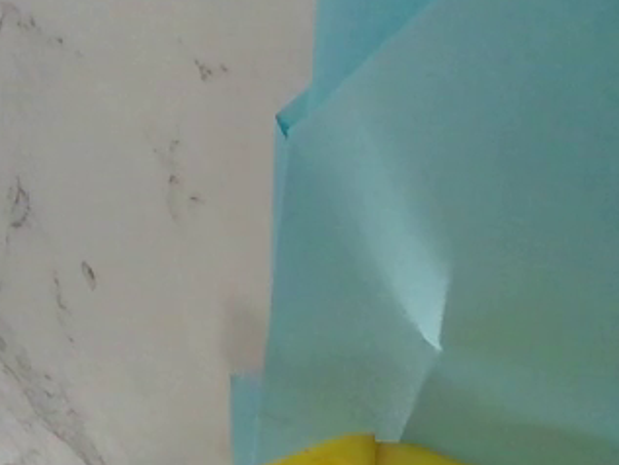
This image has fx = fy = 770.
Operator: How far does the surface at column 69, row 313 sit from the surface at column 377, row 237 (cm)?
Robot: 8.6 cm
Operator: How far does the surface at column 336, row 163 sit from the surface at column 262, row 262 (cm)?
Robot: 2.2 cm
Operator: How far does the surface at column 61, row 202 sit from the surface at column 604, row 223 (cm)?
Robot: 10.3 cm
Operator: How far into the scene is the surface at column 61, row 202, counting from the camera (cm)?
Robot: 14.1 cm
Operator: Judging by depth only, is the surface at column 604, row 223 nearer to the viewer than the surface at column 336, row 163? Write 1 for yes and 0 for no.
Robot: 1
Operator: Please tell me the depth of the surface at column 157, row 126 as seen from the camera. In cm, please.
Robot: 11.1 cm
Operator: What's the camera depth reading for the surface at column 69, row 313 (cm)?
Robot: 15.2 cm
Operator: What distance is the surface at column 262, row 262 from the camera at (cm)?
Robot: 10.2 cm
